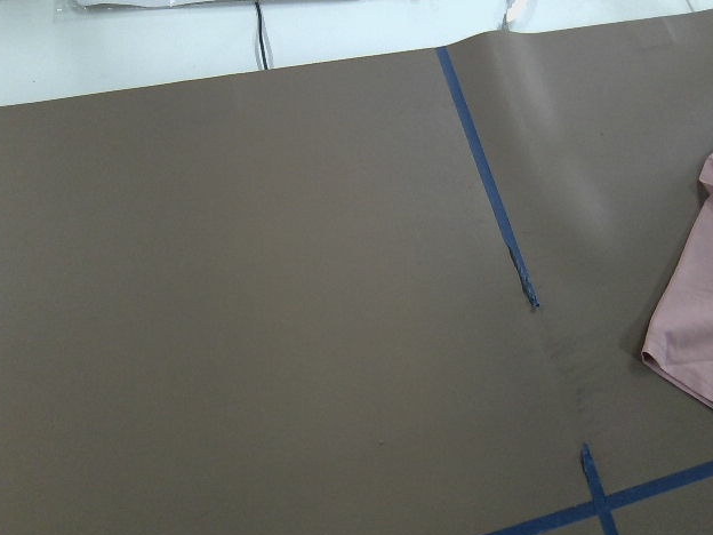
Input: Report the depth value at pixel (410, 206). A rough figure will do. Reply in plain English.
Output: From the look of it, pixel (410, 206) is 436 millimetres from the camera.
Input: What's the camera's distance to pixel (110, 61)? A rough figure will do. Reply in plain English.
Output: The distance between the lens and pixel (110, 61) is 559 millimetres.
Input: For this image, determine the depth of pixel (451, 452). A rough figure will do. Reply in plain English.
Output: The distance between the lens and pixel (451, 452) is 377 millimetres.
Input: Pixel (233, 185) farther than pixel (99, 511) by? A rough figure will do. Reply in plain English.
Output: From the viewpoint, pixel (233, 185) is farther than pixel (99, 511) by approximately 82 millimetres.
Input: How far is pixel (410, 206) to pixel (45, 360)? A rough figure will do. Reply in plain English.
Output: Between pixel (410, 206) and pixel (45, 360), the distance is 292 millimetres.
